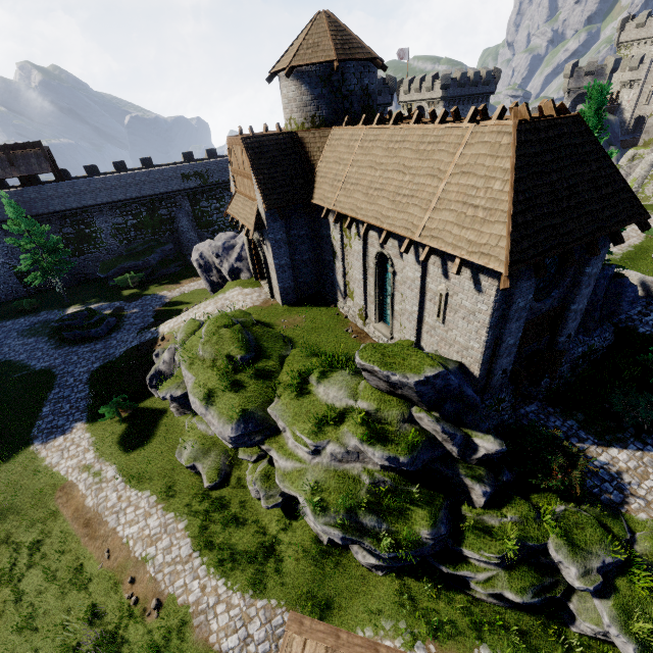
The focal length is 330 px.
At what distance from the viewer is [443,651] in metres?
9.89

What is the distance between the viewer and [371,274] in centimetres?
1559

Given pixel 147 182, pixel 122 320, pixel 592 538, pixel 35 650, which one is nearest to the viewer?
pixel 592 538

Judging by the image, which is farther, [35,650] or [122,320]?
[122,320]

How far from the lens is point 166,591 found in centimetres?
1188

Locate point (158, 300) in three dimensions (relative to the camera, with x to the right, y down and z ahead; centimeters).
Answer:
(-1648, -255, 3206)

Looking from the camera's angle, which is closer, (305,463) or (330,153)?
(305,463)

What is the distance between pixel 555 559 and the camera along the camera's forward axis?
9.63 meters

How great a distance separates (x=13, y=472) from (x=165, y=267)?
24835 mm

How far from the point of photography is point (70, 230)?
120 feet

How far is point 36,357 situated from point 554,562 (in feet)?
110

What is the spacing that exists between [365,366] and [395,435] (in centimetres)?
242

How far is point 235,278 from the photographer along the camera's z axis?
2486 cm

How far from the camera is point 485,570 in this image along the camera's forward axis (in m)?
10.0

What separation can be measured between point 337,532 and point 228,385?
23.0ft

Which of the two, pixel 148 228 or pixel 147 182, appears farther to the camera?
pixel 148 228

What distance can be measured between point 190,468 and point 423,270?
1382 centimetres

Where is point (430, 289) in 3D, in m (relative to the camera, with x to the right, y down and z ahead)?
(3.90, -1.40, 12.28)

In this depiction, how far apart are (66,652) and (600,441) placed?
69.4 ft

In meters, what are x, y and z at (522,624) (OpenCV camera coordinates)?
(6.13, 9.32, 10.20)

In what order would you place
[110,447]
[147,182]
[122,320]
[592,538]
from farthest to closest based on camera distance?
[147,182] → [122,320] → [110,447] → [592,538]

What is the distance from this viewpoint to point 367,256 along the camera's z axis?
15.4m

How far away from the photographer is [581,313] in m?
12.8
